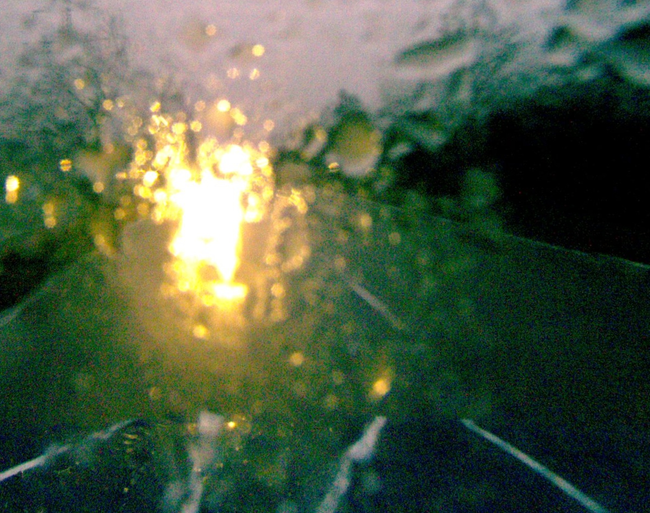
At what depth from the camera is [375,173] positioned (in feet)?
116

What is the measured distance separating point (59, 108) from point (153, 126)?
37414 mm

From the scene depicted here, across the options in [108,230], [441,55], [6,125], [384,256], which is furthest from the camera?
[441,55]

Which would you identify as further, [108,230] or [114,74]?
[114,74]

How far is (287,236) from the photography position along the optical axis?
11.3 metres

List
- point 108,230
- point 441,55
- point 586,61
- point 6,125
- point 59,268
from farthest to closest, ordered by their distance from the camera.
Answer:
point 441,55 > point 6,125 > point 586,61 > point 108,230 > point 59,268

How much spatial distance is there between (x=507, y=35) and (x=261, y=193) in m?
18.0

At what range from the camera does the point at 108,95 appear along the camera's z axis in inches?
946

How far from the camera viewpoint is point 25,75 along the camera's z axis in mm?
21069

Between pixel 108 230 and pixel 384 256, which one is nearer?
pixel 384 256

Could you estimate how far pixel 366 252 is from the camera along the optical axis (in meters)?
9.47

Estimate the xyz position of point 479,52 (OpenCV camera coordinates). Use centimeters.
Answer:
(906, -1242, 3132)

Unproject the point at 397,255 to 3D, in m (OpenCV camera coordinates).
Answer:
(1.13, -0.07, 9.16)

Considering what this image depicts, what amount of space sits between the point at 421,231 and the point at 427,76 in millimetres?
23628

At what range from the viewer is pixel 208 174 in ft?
79.4

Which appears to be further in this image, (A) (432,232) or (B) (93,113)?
(B) (93,113)

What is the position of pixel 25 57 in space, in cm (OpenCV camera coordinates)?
(-1424, -931, 2013)

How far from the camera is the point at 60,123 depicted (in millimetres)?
20957

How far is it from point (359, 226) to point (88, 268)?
697 cm

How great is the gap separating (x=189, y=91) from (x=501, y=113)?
4120 centimetres

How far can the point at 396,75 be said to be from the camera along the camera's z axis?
32.8 metres

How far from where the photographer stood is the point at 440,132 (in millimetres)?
31745

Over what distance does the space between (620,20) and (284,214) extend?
1021 centimetres
